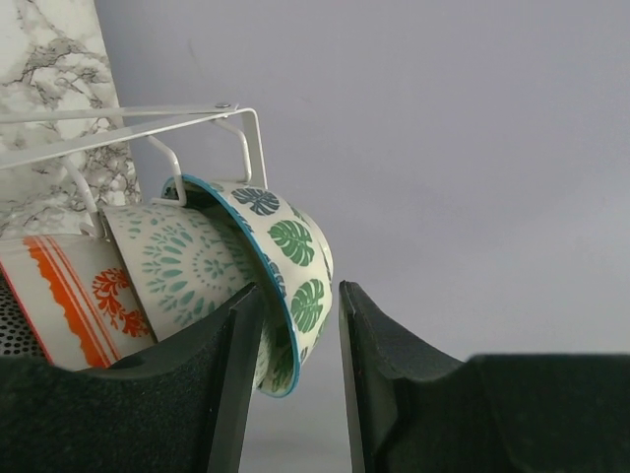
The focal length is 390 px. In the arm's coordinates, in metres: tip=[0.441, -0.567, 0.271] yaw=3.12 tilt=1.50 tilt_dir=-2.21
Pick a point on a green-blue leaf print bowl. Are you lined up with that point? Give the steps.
Green-blue leaf print bowl: pixel (289, 248)
Where the gripper would land, going straight down: (285, 289)
Error right in the image ≈ 0.013 m
Error up in the image ≈ 0.016 m
Image right, in the arm's axes = (cos(yaw), sin(yaw)) = (cos(3.12), sin(3.12)) = (-1.000, 0.022)
Image up, in the arm's axes = (-sin(yaw), cos(yaw)) = (-0.022, -1.000)
Move = error right * image right + error up * image up = 0.013 * (-1.000, 0.022) + 0.016 * (-0.022, -1.000) = (-0.013, -0.016) m
Target = tip + move = (0.441, -0.567) + (-0.013, -0.016) = (0.428, -0.583) m
Length of the move = sqrt((-0.013)^2 + (-0.016)^2) = 0.021 m
Lined up (within 0.02 m)? 0.021 >= 0.02, so no
